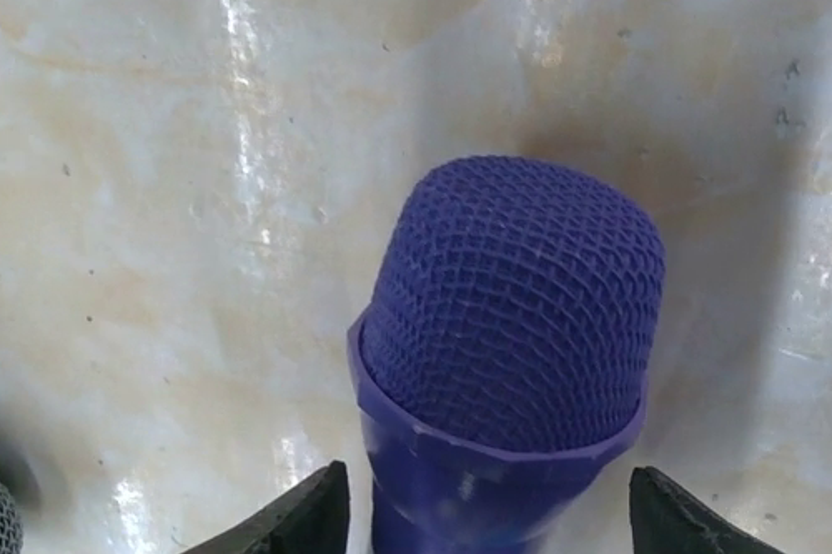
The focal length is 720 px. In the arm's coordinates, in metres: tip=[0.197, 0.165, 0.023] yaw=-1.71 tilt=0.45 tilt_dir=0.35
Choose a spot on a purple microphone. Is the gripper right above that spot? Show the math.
Purple microphone: at (505, 325)
Spot straight below the gripper: (488, 478)
Gap right in the picture ~ 0.011 m
Gap up in the picture ~ 0.049 m
Picture right, in the arm's axes = (cos(yaw), sin(yaw)) = (cos(-1.71), sin(-1.71)) = (-0.139, -0.990)
Picture up, in the arm's axes = (-sin(yaw), cos(yaw)) = (0.990, -0.139)
Move = gap right * picture right + gap up * picture up = 0.011 * (-0.139, -0.990) + 0.049 * (0.990, -0.139) = (0.047, -0.018) m
Goal = tip + move = (0.197, 0.165) + (0.047, -0.018) = (0.244, 0.147) m
Distance to move = sqrt(0.047**2 + (-0.018)**2) = 0.050 m
Lined up (within 0.02 m)? 0.050 >= 0.02, so no
